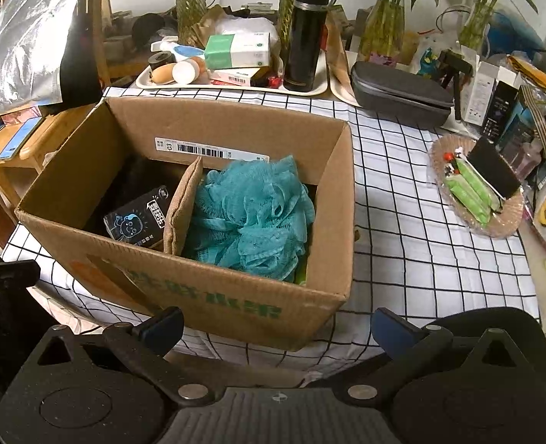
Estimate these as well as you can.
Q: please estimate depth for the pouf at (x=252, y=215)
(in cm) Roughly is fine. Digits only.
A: 24
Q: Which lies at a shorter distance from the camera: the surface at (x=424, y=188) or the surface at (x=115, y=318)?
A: surface at (x=115, y=318)
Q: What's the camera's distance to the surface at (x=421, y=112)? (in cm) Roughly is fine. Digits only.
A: 48
